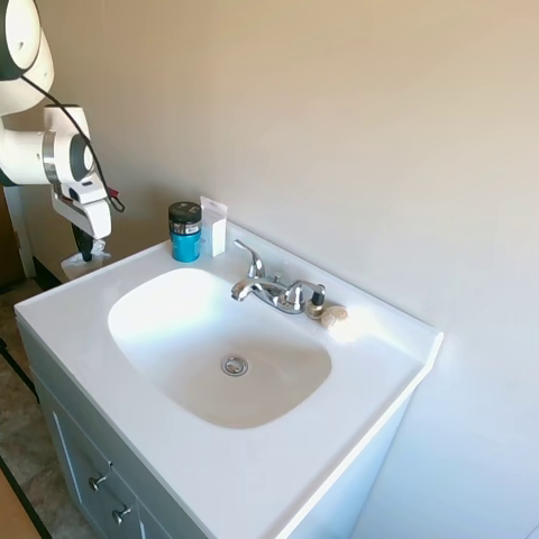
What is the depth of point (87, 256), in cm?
101.7
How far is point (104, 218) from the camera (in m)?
0.904
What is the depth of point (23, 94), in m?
0.585
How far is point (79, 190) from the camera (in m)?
0.876
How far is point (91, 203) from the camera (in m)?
0.889
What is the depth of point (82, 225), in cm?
93.3
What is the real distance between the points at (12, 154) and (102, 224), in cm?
21.3
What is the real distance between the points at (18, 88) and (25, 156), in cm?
21.2
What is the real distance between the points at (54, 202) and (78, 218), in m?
0.116
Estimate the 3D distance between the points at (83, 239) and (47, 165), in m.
0.239
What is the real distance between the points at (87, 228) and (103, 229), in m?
0.040
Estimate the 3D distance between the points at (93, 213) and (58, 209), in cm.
16.7
